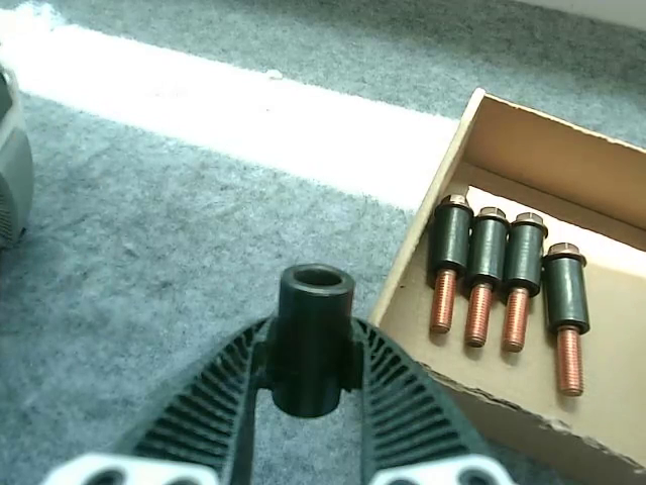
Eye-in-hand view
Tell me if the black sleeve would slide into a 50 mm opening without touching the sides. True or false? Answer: true
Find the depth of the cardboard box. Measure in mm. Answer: 256 mm
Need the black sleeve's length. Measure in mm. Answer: 39 mm
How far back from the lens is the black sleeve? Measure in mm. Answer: 107 mm
